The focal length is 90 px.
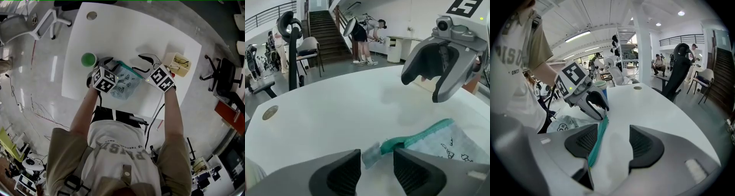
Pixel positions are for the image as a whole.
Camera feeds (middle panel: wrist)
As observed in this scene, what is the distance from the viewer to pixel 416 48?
144 mm

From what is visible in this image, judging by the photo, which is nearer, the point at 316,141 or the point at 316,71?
the point at 316,141

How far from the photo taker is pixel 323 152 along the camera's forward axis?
0.372 ft

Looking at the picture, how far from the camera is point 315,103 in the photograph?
20.6cm

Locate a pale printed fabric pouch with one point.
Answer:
(453, 145)

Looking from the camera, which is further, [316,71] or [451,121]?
[316,71]

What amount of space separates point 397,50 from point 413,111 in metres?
2.685

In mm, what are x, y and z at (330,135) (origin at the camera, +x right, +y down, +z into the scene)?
(-63, 63, 137)

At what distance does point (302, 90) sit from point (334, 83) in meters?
0.110

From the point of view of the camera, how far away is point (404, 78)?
0.145 m

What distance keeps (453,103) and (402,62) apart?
2.840 meters

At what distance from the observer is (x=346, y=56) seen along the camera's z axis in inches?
112.21

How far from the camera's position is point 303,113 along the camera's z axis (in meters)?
0.177

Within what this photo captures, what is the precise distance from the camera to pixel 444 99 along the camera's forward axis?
0.273ft

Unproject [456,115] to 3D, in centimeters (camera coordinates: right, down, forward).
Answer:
(23.6, 4.1, 16.7)

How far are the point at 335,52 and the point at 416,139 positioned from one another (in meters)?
3.355

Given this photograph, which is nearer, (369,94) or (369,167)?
(369,167)

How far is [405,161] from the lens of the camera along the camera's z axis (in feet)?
0.204
